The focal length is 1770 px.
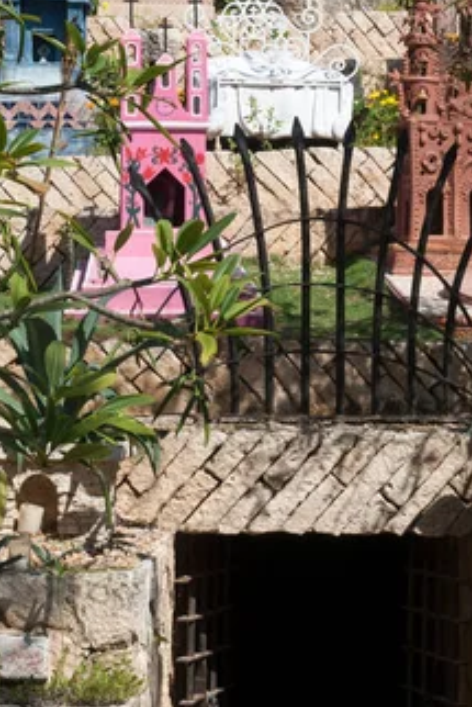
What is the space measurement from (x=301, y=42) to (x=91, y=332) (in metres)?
8.32

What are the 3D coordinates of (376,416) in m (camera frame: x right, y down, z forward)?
(0.71, 0.31, 9.01)

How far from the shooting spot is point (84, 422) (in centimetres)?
774

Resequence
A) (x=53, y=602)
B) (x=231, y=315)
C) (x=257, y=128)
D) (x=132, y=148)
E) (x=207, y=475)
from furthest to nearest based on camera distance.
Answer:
(x=257, y=128)
(x=132, y=148)
(x=207, y=475)
(x=53, y=602)
(x=231, y=315)

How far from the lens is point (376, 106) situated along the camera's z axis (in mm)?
15237

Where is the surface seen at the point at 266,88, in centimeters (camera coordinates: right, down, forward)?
(24, -207, 1382)

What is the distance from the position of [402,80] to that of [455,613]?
13.7ft

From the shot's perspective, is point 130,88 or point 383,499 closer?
point 130,88

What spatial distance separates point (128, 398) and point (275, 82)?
6443 mm

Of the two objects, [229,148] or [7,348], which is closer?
[7,348]

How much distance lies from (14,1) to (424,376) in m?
6.23

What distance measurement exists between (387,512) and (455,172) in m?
3.66

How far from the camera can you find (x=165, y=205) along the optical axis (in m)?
11.8

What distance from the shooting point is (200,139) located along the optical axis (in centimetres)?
1180

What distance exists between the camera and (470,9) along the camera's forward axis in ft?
31.1

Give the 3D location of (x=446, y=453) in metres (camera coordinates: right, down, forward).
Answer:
(1.03, 0.49, 8.73)

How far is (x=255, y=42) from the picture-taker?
606 inches

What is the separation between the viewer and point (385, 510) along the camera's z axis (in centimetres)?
877

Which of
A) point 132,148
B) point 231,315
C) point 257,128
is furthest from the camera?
point 257,128

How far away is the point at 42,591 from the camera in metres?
7.32

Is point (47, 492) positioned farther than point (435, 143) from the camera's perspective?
No

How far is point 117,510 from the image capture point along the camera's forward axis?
867 cm

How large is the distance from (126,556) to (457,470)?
1801 millimetres
